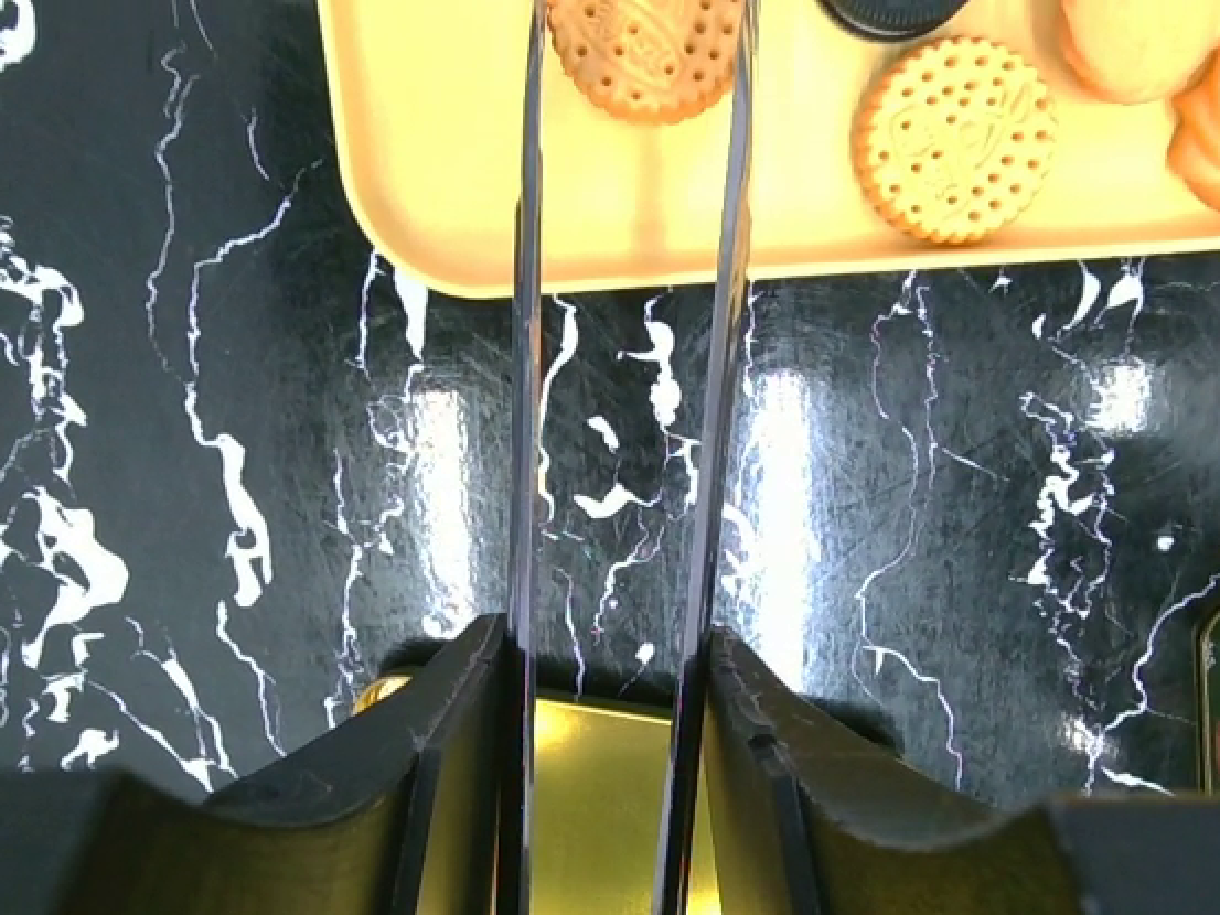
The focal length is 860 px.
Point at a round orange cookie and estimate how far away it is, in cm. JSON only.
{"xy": [954, 131], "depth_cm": 20.9}
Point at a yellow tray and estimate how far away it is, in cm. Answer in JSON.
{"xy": [424, 69], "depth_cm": 21.9}
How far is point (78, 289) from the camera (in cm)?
23.8
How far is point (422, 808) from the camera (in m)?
0.081
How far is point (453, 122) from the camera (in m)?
0.222
